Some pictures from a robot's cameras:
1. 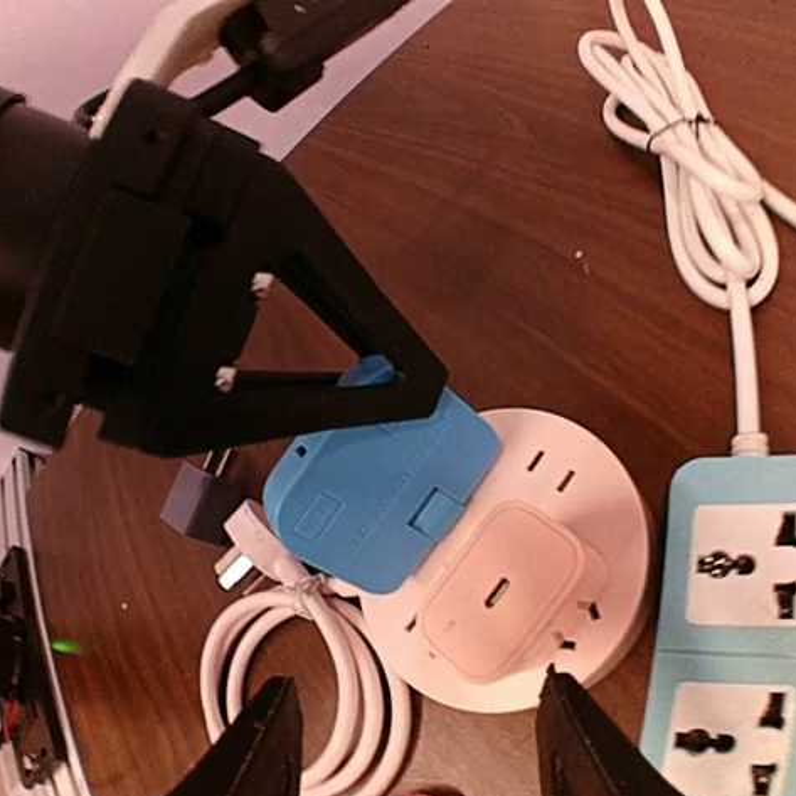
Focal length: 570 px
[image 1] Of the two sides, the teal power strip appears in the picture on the right.
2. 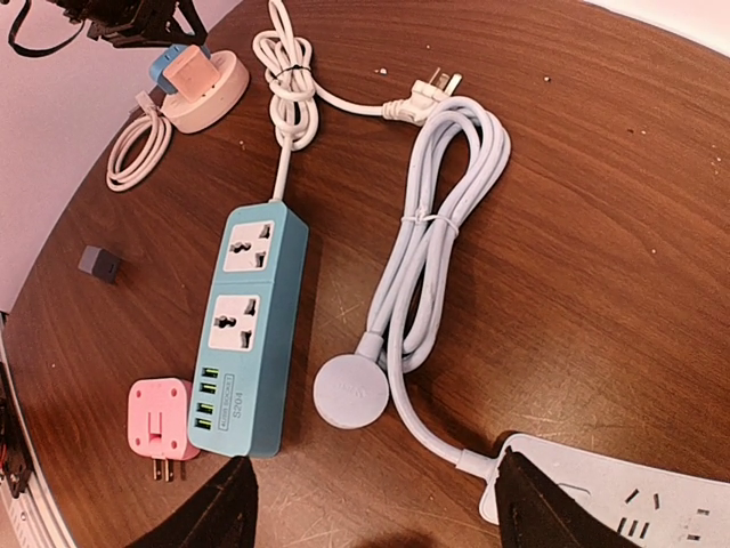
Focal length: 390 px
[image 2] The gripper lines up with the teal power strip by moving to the left.
